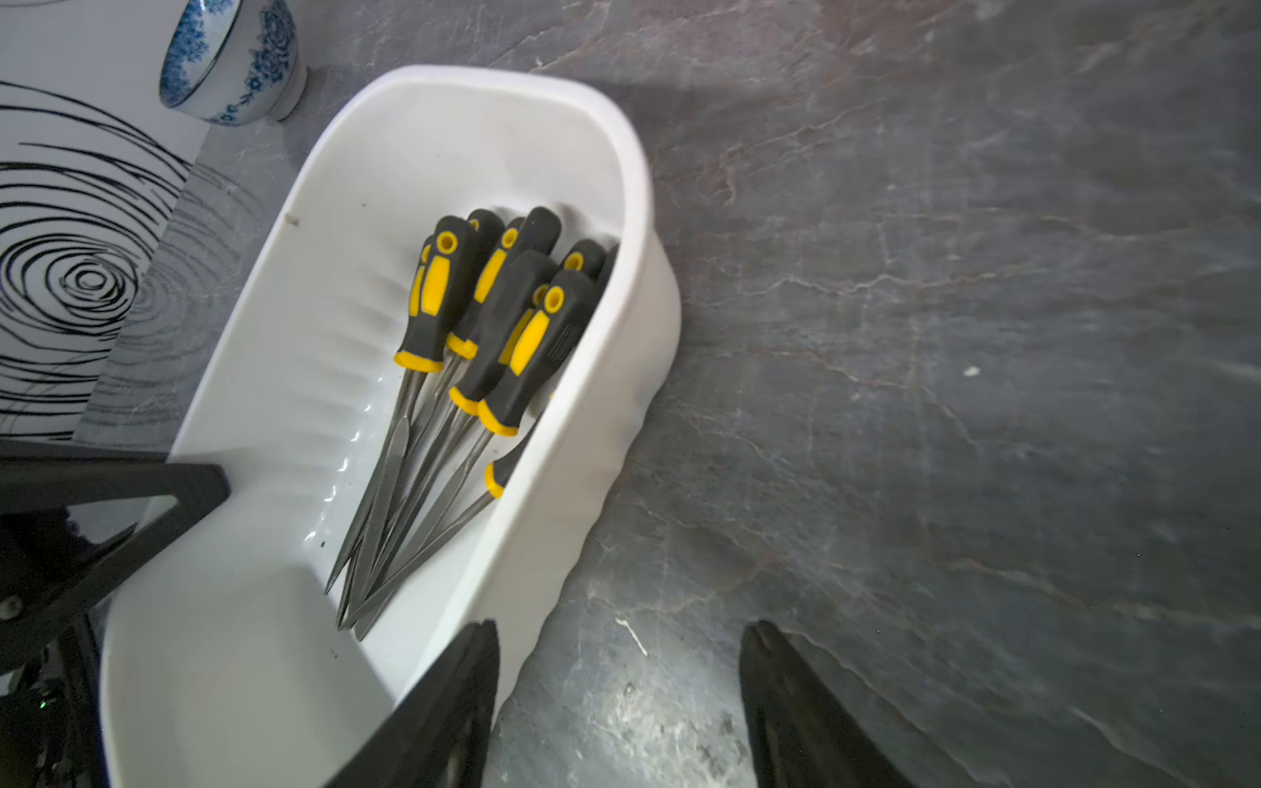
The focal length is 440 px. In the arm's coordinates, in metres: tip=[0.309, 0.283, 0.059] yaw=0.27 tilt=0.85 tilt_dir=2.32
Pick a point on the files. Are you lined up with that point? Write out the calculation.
Files: at (519, 320)
Where the gripper would land if lowered straight down: (691, 607)
Gap right in the picture ≈ -0.046 m
Gap up in the picture ≈ 0.084 m
Picture right, in the arm's axes = (cos(yaw), sin(yaw)) = (cos(0.27), sin(0.27)) = (0.964, 0.267)
Picture up, in the arm's axes = (-sin(yaw), cos(yaw)) = (-0.267, 0.964)
Move = gap right × picture right + gap up × picture up = -0.046 × (0.964, 0.267) + 0.084 × (-0.267, 0.964) = (-0.067, 0.069) m
Target = tip + move = (0.309, 0.283) + (-0.067, 0.069) = (0.242, 0.352) m
Distance to move = √((-0.067)² + 0.069²) = 0.096 m
Lined up (within 0.02 m)? 0.096 ≥ 0.02, so no
